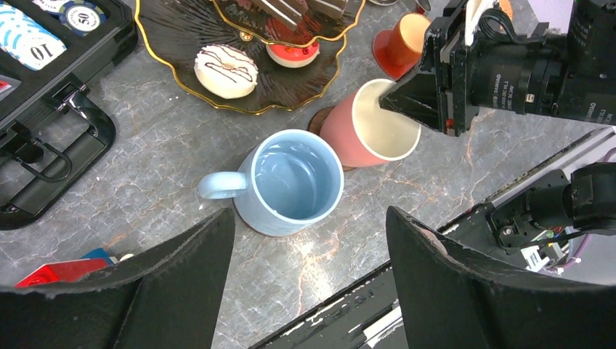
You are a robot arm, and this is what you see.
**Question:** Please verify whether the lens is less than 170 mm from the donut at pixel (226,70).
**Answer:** No.

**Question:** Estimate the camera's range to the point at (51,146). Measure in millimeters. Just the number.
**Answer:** 292

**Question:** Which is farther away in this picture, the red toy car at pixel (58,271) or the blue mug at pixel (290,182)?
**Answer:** blue mug

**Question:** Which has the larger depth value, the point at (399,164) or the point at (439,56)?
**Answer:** point at (399,164)

